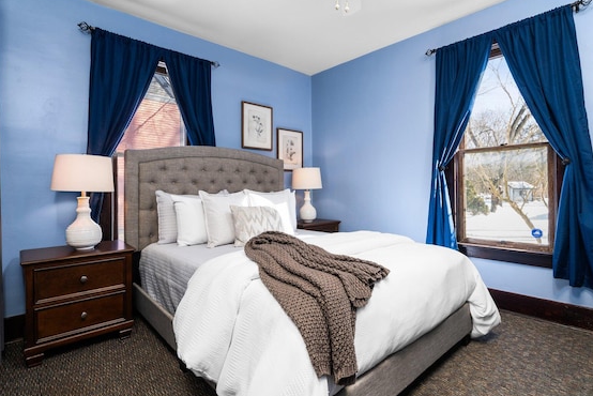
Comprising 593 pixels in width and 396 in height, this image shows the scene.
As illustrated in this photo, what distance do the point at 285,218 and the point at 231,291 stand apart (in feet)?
4.42

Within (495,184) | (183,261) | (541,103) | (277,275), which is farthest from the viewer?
(495,184)

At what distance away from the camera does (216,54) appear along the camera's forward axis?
3520 millimetres

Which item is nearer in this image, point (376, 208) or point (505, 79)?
point (505, 79)

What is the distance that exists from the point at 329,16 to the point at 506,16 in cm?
157

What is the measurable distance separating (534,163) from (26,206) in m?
4.12

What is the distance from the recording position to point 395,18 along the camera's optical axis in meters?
2.98

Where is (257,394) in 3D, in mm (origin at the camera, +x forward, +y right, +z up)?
(1133, -134, -678)

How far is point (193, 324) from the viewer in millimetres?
1557

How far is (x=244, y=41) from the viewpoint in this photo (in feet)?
11.3

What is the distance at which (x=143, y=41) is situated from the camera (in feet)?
9.90

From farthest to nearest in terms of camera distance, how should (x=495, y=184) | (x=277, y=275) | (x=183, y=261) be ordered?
(x=495, y=184) → (x=183, y=261) → (x=277, y=275)

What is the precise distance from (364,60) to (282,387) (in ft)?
12.1

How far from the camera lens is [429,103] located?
10.7ft

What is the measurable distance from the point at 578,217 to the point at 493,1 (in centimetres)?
197

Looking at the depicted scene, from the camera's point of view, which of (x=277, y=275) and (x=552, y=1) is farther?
(x=552, y=1)

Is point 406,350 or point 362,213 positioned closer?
point 406,350

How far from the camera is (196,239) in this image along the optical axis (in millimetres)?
2596

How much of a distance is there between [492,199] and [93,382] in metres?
3.34

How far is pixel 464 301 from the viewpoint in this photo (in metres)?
2.07

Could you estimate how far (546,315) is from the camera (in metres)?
2.61

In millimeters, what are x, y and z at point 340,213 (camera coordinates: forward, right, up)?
(4200, 587, -201)

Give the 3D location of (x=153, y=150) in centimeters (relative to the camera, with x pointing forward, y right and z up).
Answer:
(294, -131, 44)
